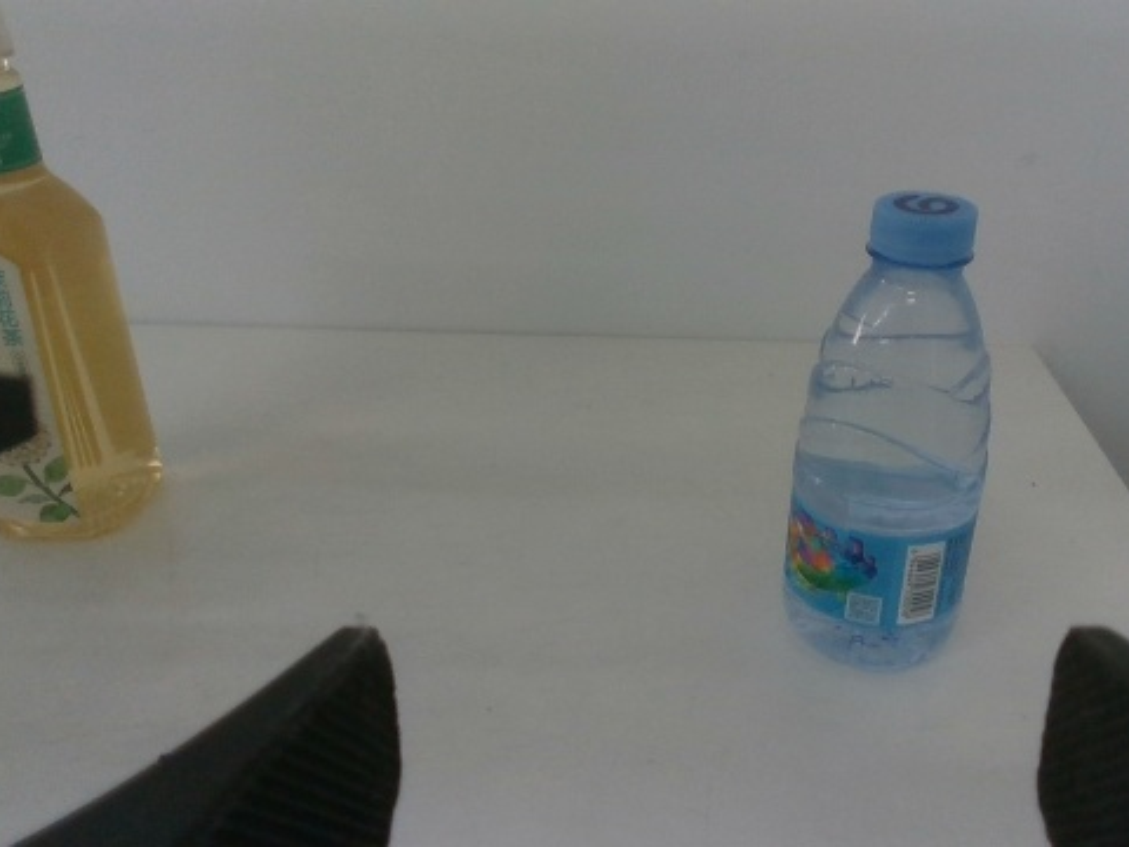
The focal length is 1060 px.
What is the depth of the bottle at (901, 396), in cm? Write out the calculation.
True size ≈ 16.0 cm
Edges: (854, 661), (938, 196)
Size in pixels = √((938 - 854)² + (661 - 196)²) = 473 px
Depth = focal length · true size / size in pixels = 1060 · 16.0 / 473 = 35.9 cm
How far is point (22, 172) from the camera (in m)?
0.388
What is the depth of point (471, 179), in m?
0.602
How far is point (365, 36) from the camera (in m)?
0.565
